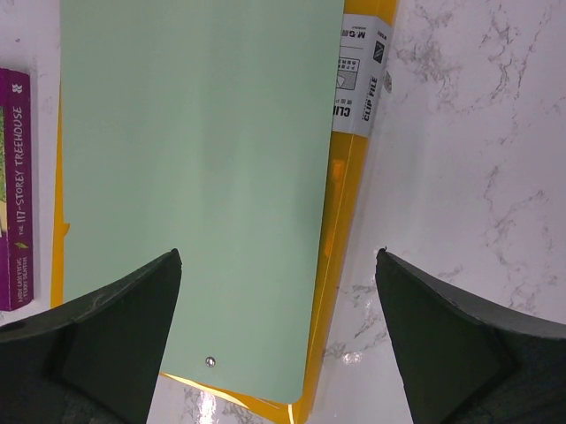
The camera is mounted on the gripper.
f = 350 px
[request] Along the image's horizontal axis, which side of the purple book do the jaws fall on?
[reply] Right.
[request] From the camera's view, to reach the green board located at (197,101), which way must the purple book travel horizontally?
[reply] Right.
[request] To bring the green board located at (197,101) over to the purple book, does the robot need to move it down or up in the image?
[reply] Down.
